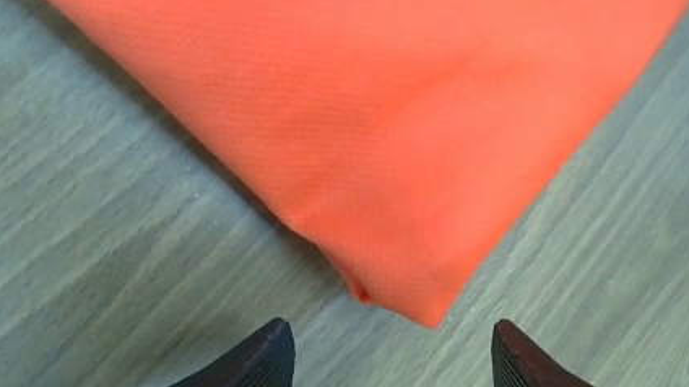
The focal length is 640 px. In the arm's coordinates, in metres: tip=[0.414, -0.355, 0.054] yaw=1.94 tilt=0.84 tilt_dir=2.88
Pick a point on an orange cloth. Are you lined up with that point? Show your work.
Orange cloth: pixel (390, 36)
Spot straight below the gripper: (330, 299)
Offset right in the picture ≈ 0.009 m
Offset up in the picture ≈ 0.067 m
Picture right, in the arm's axes = (cos(yaw), sin(yaw)) = (cos(1.94), sin(1.94)) = (-0.361, 0.933)
Picture up, in the arm's axes = (-sin(yaw), cos(yaw)) = (-0.933, -0.361)
Move = offset right × picture right + offset up × picture up = 0.009 × (-0.361, 0.933) + 0.067 × (-0.933, -0.361) = (-0.066, -0.016) m
Goal = tip + move = (0.414, -0.355) + (-0.066, -0.016) = (0.348, -0.371) m
Length of the move = √((-0.066)² + (-0.016)²) = 0.068 m
Lined up (within 0.02 m)? 0.068 ≥ 0.02, so no
